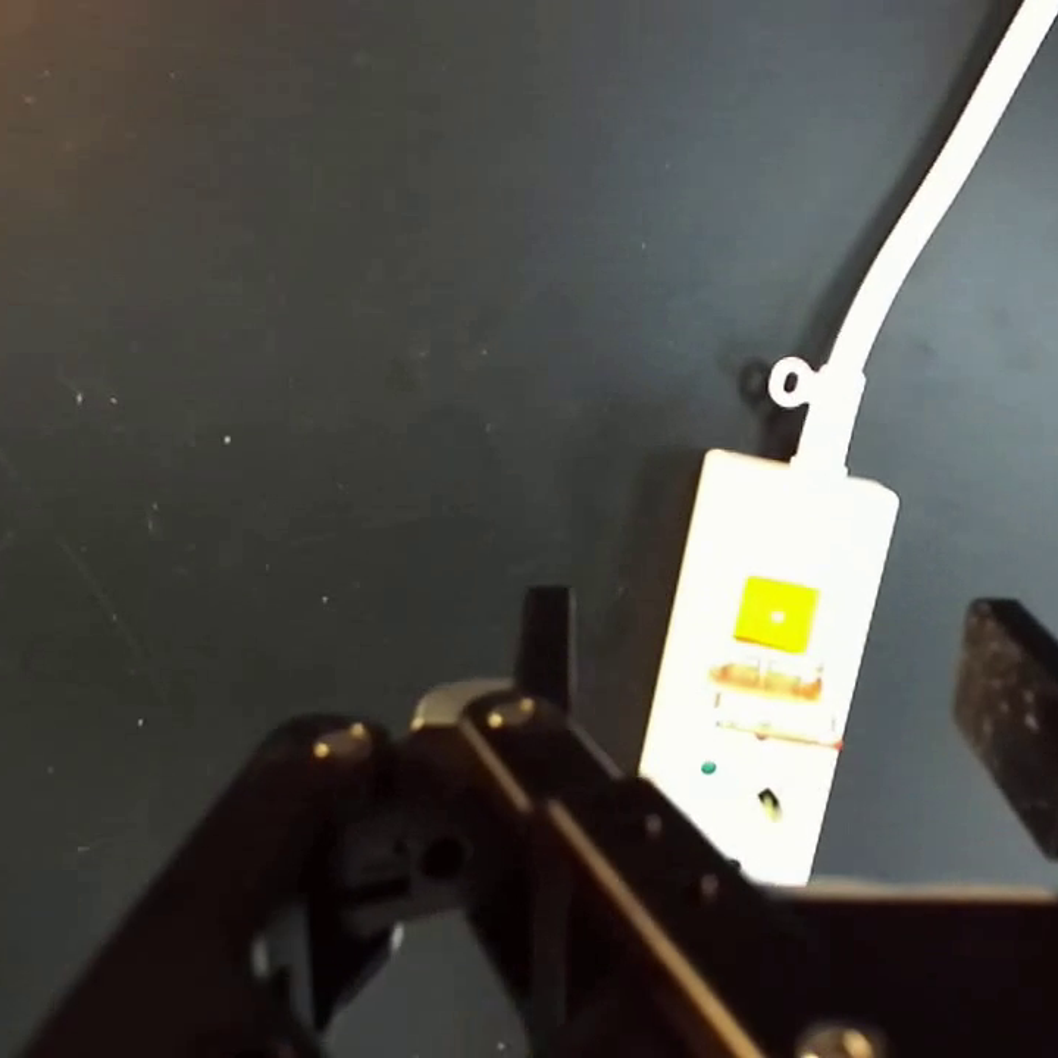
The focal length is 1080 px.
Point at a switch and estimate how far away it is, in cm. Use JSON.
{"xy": [775, 614], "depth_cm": 32.2}
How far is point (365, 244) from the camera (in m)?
0.32
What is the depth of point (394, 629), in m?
0.34
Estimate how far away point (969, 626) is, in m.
0.16
